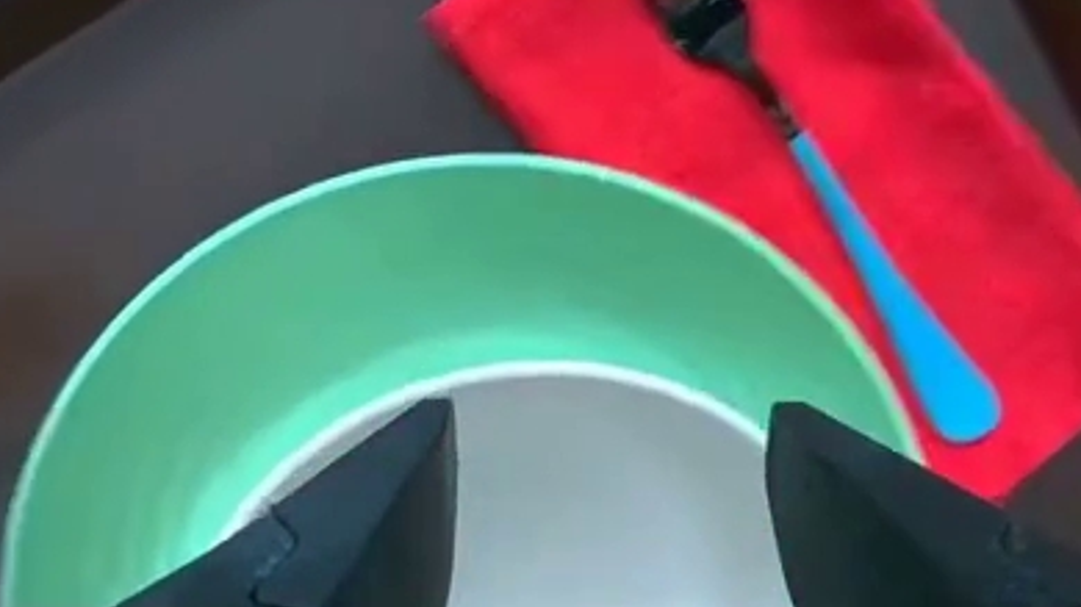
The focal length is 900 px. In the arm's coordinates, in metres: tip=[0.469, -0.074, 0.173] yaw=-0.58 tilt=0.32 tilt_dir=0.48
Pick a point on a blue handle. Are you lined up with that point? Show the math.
Blue handle: at (960, 400)
Where the gripper would land: (527, 351)
Gap right in the picture ≈ 0.144 m
Gap up in the picture ≈ -0.028 m
Picture right, in the arm's axes = (cos(yaw), sin(yaw)) = (cos(-0.58), sin(-0.58)) = (0.836, -0.548)
Picture up, in the arm's axes = (-sin(yaw), cos(yaw)) = (0.548, 0.836)
Move = gap right · picture right + gap up · picture up = 0.144 · (0.836, -0.548) + (-0.028) · (0.548, 0.836) = (0.105, -0.102) m
New position = tip + move = (0.469, -0.074) + (0.105, -0.102) = (0.574, -0.176) m
Length of the move = √(0.105² + (-0.102)²) = 0.146 m
Lined up (within 0.02 m)? 0.146 ≥ 0.02, so no
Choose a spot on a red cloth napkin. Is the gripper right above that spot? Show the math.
Red cloth napkin: at (990, 228)
Where the gripper would land: (527, 351)
Gap right in the picture ≈ 0.151 m
Gap up in the picture ≈ 0.026 m
Picture right, in the arm's axes = (cos(yaw), sin(yaw)) = (cos(-0.58), sin(-0.58)) = (0.836, -0.548)
Picture up, in the arm's axes = (-sin(yaw), cos(yaw)) = (0.548, 0.836)
Move = gap right · picture right + gap up · picture up = 0.151 · (0.836, -0.548) + 0.026 · (0.548, 0.836) = (0.140, -0.061) m
New position = tip + move = (0.469, -0.074) + (0.140, -0.061) = (0.609, -0.135) m
Length of the move = √(0.140² + (-0.061)²) = 0.153 m
Lined up (within 0.02 m)? 0.153 ≥ 0.02, so no
